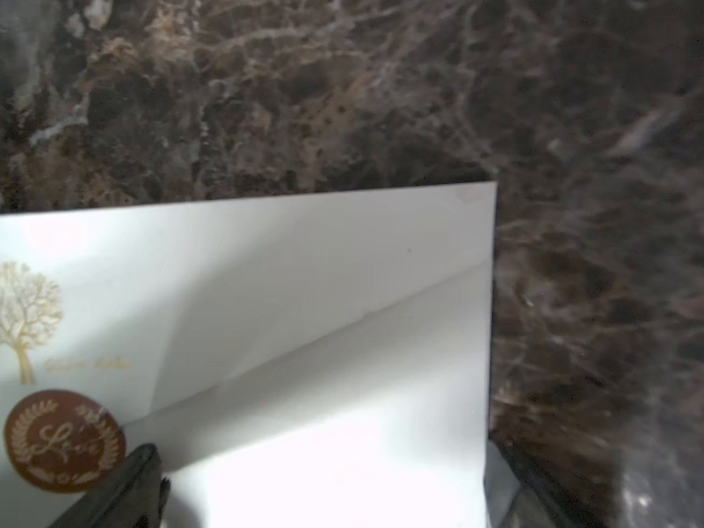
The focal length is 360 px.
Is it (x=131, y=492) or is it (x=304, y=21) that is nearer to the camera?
(x=131, y=492)

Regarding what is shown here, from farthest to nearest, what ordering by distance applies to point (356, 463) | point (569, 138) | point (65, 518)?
point (356, 463)
point (569, 138)
point (65, 518)

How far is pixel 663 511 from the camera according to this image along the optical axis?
92 mm

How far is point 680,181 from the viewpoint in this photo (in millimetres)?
80

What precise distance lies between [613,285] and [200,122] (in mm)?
124

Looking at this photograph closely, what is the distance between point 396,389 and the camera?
0.332 feet

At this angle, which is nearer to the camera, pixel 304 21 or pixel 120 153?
pixel 304 21

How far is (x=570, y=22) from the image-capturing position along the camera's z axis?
8.1 cm

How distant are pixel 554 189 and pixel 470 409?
55 mm

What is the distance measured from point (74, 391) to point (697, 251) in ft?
0.54

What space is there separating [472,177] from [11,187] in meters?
0.21

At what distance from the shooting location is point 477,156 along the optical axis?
91mm

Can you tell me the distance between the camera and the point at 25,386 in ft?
0.35

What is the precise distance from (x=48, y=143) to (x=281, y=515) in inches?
6.59

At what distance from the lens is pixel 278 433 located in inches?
4.14

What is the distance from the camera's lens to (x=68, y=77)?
13.5 cm

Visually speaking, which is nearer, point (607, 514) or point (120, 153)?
point (607, 514)

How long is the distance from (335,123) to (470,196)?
0.04 meters

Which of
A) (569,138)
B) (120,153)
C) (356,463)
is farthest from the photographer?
(120,153)

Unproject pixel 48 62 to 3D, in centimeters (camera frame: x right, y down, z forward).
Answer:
(-12.6, -7.8, 13.7)

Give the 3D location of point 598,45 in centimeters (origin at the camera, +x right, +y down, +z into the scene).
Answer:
(5.2, -4.3, 8.0)

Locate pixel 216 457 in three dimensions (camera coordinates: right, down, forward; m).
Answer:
(-0.041, 0.054, 0.107)

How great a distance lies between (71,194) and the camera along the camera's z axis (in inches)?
5.75
